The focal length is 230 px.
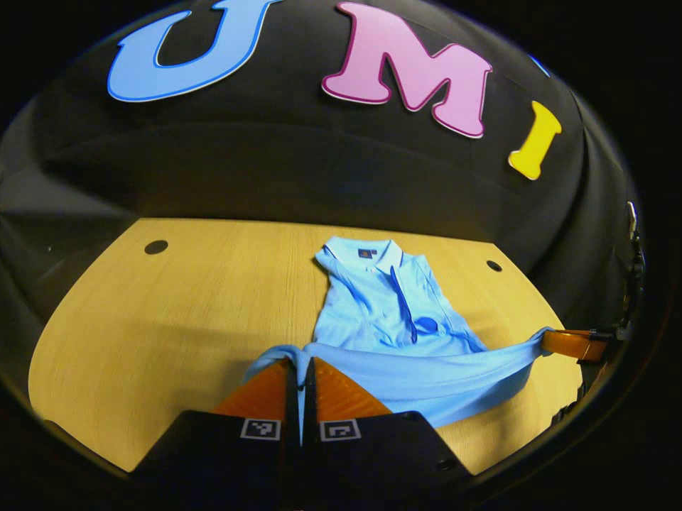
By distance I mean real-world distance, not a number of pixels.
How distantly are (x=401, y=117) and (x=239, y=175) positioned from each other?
329mm

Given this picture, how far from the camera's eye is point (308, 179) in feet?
1.370

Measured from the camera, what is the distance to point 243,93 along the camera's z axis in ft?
0.820

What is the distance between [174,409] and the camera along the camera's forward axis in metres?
0.142

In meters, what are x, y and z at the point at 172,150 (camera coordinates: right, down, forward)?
(-0.298, -0.228, 0.289)

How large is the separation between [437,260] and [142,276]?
64.1 centimetres

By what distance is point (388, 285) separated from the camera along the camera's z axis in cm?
36.8

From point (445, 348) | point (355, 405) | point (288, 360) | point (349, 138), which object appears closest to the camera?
point (355, 405)

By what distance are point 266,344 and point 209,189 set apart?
35.9 centimetres

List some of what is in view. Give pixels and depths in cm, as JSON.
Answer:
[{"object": "table", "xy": [170, 319], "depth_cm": 24.7}, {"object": "shirt", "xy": [379, 304], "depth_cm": 32.4}]

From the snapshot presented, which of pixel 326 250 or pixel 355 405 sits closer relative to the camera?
pixel 355 405

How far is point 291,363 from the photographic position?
0.403 feet

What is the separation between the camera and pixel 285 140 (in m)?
0.342

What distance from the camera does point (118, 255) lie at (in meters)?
0.321

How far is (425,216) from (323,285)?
12.89 inches

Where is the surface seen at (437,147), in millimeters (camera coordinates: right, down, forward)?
(201, -239, 375)

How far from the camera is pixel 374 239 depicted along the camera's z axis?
54.1cm
